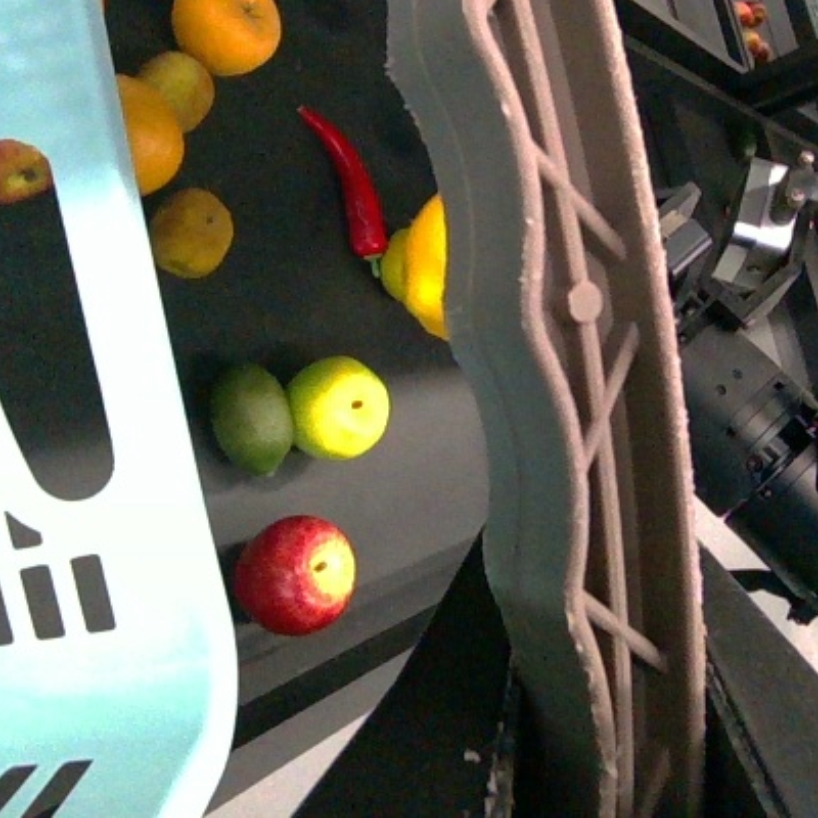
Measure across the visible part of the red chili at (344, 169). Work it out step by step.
True size ≈ 13.1 cm
Edges: (324, 117), (378, 256)
Apparent size = √((378 - 324)² + (256 - 117)²) = 149 px
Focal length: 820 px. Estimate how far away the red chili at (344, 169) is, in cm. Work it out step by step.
Depth = focal length × true size / apparent size = 820 × 13.1 / 149 = 72.1 cm
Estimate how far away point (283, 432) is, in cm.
56.5
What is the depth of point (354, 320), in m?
0.693
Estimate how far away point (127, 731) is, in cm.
22.5
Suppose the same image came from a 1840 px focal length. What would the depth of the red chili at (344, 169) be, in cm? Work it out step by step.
Depth = focal length × true size / apparent size = 1840 × 13.1 / 149 = 161.8 cm
